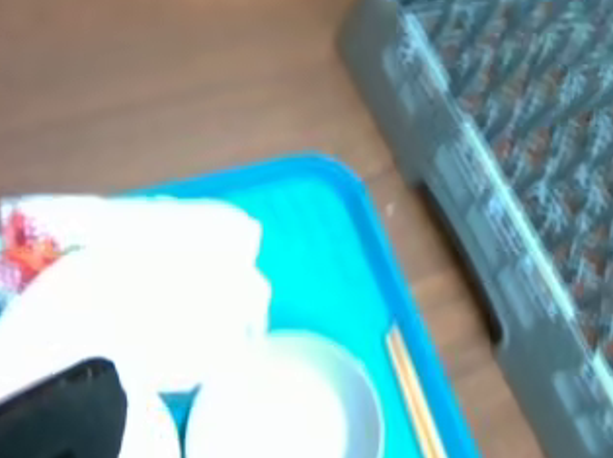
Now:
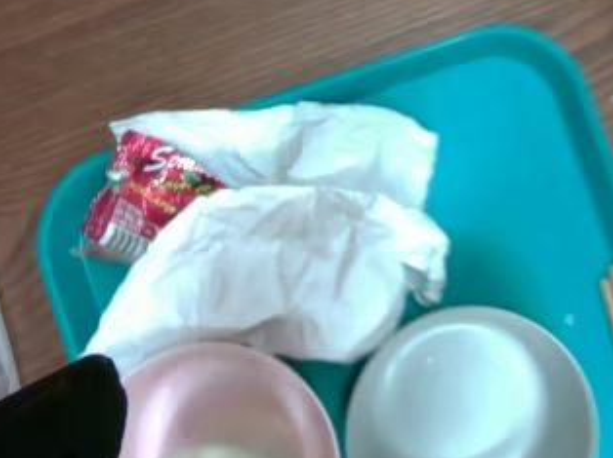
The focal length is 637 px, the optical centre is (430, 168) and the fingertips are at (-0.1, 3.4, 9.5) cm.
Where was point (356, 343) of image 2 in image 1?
[194, 374]
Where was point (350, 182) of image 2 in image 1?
[195, 249]
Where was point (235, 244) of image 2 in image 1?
[100, 289]
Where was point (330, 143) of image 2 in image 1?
[178, 223]
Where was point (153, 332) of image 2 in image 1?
[19, 363]
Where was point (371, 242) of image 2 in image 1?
[211, 290]
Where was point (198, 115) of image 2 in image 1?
[72, 199]
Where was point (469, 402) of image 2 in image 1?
[289, 431]
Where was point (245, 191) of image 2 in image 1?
[108, 253]
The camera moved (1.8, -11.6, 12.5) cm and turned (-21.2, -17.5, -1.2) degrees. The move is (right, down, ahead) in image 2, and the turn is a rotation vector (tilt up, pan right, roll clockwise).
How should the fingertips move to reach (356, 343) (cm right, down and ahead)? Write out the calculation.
Match in image 1: (194, 374)
Lens distortion: small
Without the rotation = (194, 374) rotated by (21.2, 17.5, 1.2) degrees = (405, 123)
Disparity in y = 123 - 343 = -220 px
Pixels from centre = 123 - 168 = -45 px
Depth = (focal length * move down - pixels from centre * move ahead) / disparity = (637 * (-11.6) - (-45) * 12.5) / (-220) = (-7389.2 - (-562.5)) / (-220) = -6826.7 / (-220) = 31.0 cm
Right of the camera = (x - centre x) * depth / focal length = (356 - 430) * 31.0 / 637 = -3.6 cm
Down from the camera = (y - centre y) * depth / focal length = (343 - 168) * 31.0 / 637 = 8.5 cm
Offset = (right, down, depth) - fingertips = (-3.6, 8.5, 31.0) - (-0.1, 3.4, 9.5) = (-3.5, 5.1, 21.5) cm
Would closing now pinch that exact spot? no
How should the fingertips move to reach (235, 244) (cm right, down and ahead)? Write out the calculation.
Match in image 1: (100, 289)
Lens distortion: small
Without the rotation = (100, 289) rotated by (21.2, 17.5, 1.2) degrees = (321, 44)
Disparity in y = 44 - 244 = -200 px
Pixels from centre = 44 - 168 = -124 px
Depth = (focal length * move down - pixels from centre * move ahead) / disparity = (637 * (-11.6) - (-124) * 12.5) / (-200) = (-7389.2 - (-1550)) / (-200) = -5839.2 / (-200) = 29.2 cm
Right of the camera = (x - centre x) * depth / focal length = (235 - 430) * 29.2 / 637 = -8.9 cm
Down from the camera = (y - centre y) * depth / focal length = (244 - 168) * 29.2 / 637 = 3.5 cm
Offset = (right, down, depth) - fingertips = (-8.9, 3.5, 29.2) - (-0.1, 3.4, 9.5) = (-8.8, 0.1, 19.7) cm
Would closing now pinch that exact spot? no
